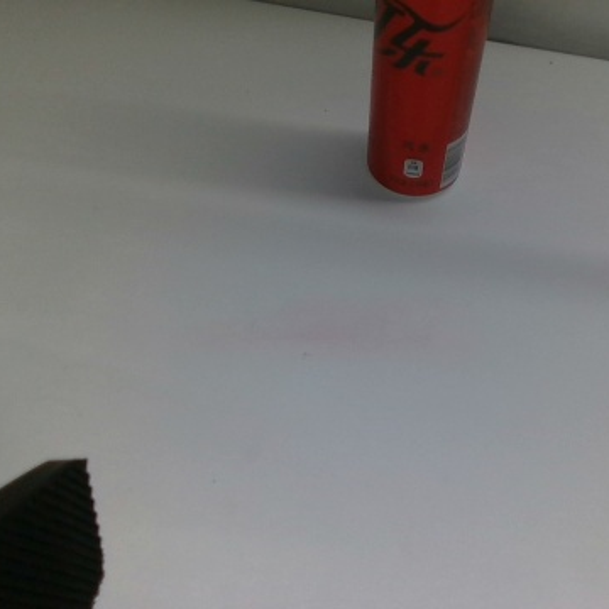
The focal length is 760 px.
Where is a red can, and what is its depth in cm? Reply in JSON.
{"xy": [430, 31], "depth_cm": 35.3}
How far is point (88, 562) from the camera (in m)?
0.117
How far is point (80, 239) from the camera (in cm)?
42.2
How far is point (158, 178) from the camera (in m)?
0.453
